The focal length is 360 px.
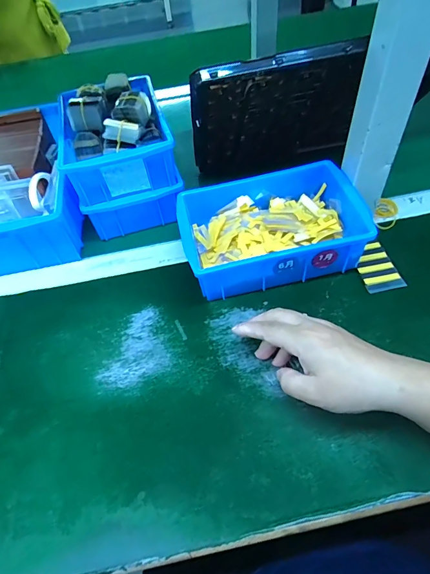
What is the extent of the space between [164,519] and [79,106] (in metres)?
0.469

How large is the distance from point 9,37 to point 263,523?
1276 millimetres

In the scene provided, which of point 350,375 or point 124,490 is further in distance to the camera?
point 124,490

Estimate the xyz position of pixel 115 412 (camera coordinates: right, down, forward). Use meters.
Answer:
(-0.095, 0.120, 0.348)

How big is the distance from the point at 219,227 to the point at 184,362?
172 millimetres

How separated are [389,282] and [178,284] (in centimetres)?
24.9

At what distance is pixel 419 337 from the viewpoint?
0.373m

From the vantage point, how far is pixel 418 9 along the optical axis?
0.922ft

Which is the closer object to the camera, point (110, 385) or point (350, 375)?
point (350, 375)

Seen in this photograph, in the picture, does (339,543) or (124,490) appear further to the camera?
(339,543)

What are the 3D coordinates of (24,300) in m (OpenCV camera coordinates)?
(-0.234, 0.016, 0.445)

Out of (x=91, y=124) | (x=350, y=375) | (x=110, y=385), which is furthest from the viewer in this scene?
(x=91, y=124)

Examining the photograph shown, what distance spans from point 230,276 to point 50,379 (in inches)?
8.48

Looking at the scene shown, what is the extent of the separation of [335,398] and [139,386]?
0.190 m

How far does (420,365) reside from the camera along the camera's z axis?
0.276m

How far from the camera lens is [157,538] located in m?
0.286

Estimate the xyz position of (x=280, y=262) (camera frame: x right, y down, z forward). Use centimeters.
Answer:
(7.0, -2.6, 38.9)

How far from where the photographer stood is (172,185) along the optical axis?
0.460 metres

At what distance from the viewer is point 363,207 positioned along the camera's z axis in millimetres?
393

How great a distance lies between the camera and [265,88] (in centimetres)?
38.3

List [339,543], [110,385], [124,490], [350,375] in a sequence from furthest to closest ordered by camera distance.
[339,543] > [110,385] > [124,490] > [350,375]

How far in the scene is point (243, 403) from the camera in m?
0.344

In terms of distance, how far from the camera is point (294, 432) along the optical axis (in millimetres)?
325
